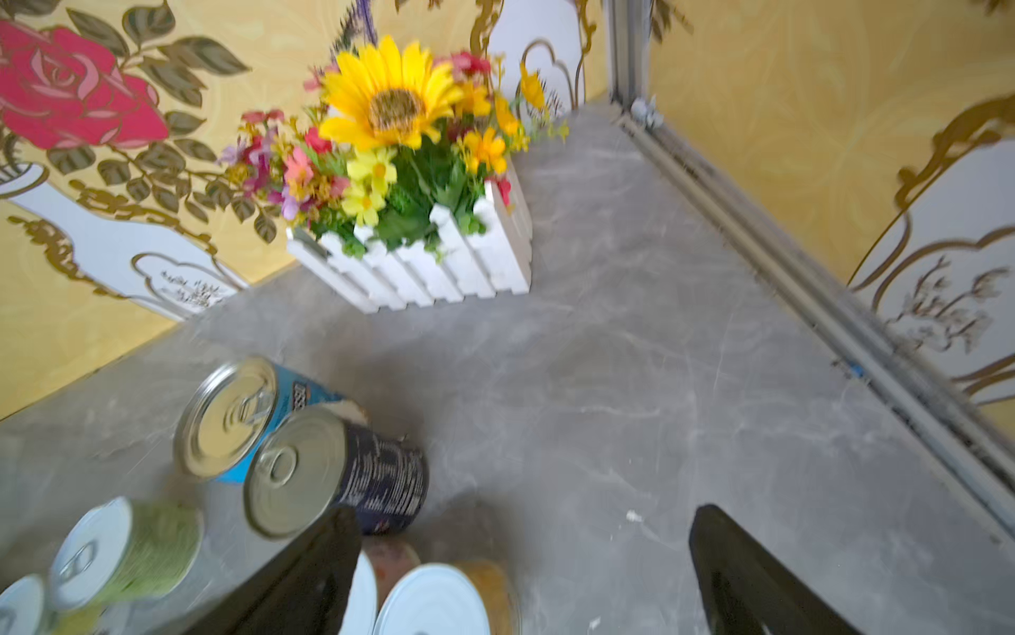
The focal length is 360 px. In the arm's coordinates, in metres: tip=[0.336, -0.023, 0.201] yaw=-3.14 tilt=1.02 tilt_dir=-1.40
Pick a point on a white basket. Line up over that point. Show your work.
White basket: pixel (481, 268)
Going straight down, the gripper lands at: (594, 539)
Error right in the picture ≈ -0.084 m
Error up in the picture ≈ 0.216 m
Picture right, in the arm's axes = (cos(yaw), sin(yaw)) = (cos(-3.14), sin(-3.14)) = (-1.000, -0.002)
Picture up, in the arm's axes = (-sin(yaw), cos(yaw)) = (0.002, -1.000)
Move = error right * picture right + error up * picture up = -0.084 * (-1.000, -0.002) + 0.216 * (0.002, -1.000) = (0.084, -0.216) m
Goal = tip + move = (0.336, -0.023) + (0.084, -0.216) = (0.420, -0.239) m
Distance to move = sqrt(0.084^2 + (-0.216)^2) = 0.232 m
Lined up to begin with (within 0.02 m)? 0.232 >= 0.02, so no
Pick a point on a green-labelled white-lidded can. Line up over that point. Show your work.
Green-labelled white-lidded can: pixel (128, 552)
Going straight down, the gripper lands at: (594, 539)
Error right in the picture ≈ -0.377 m
Error up in the picture ≈ -0.010 m
Picture right, in the arm's axes = (cos(yaw), sin(yaw)) = (cos(-3.14), sin(-3.14)) = (-1.000, -0.002)
Picture up, in the arm's axes = (-sin(yaw), cos(yaw)) = (0.002, -1.000)
Move = error right * picture right + error up * picture up = -0.377 * (-1.000, -0.002) + (-0.010) * (0.002, -1.000) = (0.377, 0.011) m
Goal = tip + move = (0.336, -0.023) + (0.377, 0.011) = (0.713, -0.012) m
Distance to move = sqrt(0.377^2 + 0.011^2) = 0.377 m
Lined up to begin with (within 0.02 m)? 0.377 >= 0.02, so no
